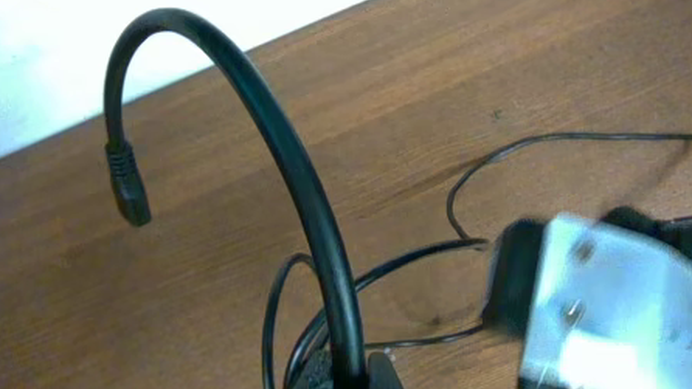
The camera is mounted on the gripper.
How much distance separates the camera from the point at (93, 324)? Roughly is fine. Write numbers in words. five hundred thirty-five millimetres
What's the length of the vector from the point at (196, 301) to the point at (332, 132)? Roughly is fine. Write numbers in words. two hundred thirty-one millimetres
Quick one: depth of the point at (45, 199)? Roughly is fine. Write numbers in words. five hundred eighty-nine millimetres
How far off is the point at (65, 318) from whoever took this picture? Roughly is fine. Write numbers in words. five hundred forty-two millimetres
